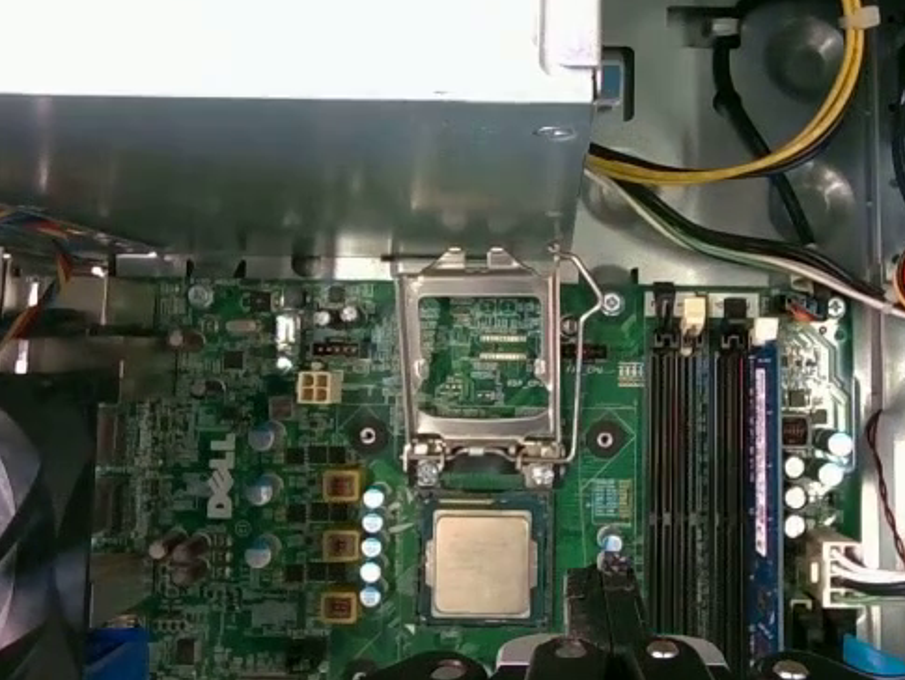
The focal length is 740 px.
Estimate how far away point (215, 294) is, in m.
0.24
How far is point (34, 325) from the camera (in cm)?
19.7
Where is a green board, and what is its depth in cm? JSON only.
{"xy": [243, 410], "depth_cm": 23.6}
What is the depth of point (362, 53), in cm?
10.0
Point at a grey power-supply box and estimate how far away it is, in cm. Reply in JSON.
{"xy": [280, 17], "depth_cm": 10.0}
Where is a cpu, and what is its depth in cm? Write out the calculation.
Position in the image: (484, 563)
Endpoints: (426, 564), (536, 564)
Apparent size = 536 - 426 = 110 px
Physical size ≈ 3.4 cm
Depth = focal length * physical size / apparent size = 740 * 3.4 / 110 = 22.9 cm
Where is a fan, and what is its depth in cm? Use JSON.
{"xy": [19, 542], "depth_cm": 17.4}
